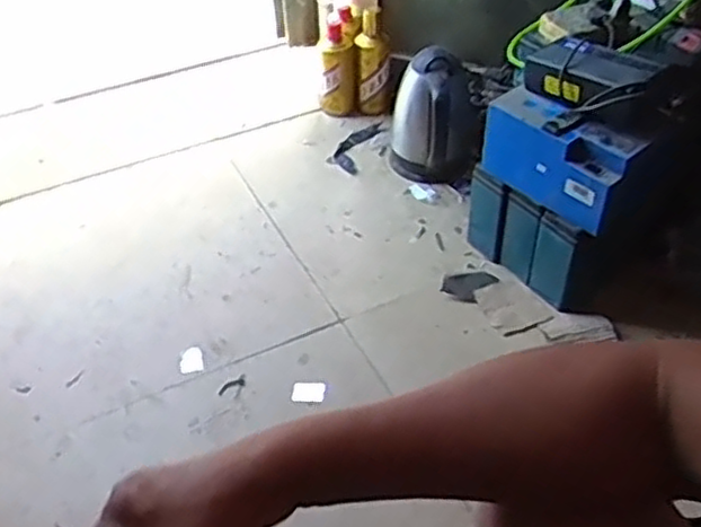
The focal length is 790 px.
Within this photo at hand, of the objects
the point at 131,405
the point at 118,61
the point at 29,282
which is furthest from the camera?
the point at 118,61

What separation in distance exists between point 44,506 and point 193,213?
1.969 feet

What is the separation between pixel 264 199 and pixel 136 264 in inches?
10.48

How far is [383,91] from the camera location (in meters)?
1.659

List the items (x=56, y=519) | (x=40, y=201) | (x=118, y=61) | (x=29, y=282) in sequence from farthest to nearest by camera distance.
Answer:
1. (x=118, y=61)
2. (x=40, y=201)
3. (x=29, y=282)
4. (x=56, y=519)

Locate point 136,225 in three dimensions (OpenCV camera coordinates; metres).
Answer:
(-0.388, -0.070, 1.445)

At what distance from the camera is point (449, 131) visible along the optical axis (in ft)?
4.697

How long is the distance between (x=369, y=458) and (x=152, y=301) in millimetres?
921

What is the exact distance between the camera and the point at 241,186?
1501 millimetres

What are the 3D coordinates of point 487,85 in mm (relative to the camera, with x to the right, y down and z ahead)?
(269, -350, 1564)

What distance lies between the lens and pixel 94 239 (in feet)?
4.640

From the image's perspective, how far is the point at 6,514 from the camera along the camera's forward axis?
1.038 metres

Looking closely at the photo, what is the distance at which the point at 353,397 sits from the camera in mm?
1182

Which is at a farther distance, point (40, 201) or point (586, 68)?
point (40, 201)

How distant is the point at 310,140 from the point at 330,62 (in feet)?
0.520

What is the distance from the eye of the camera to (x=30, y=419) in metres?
1.136

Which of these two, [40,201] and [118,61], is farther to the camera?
[118,61]

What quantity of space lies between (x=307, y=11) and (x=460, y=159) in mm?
578

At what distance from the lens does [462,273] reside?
1.322 meters

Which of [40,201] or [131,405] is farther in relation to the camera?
[40,201]

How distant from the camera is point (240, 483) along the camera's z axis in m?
0.448

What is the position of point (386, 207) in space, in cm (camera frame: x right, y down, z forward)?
(6.5, -10.2, 144.5)

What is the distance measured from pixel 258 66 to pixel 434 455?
59.96 inches
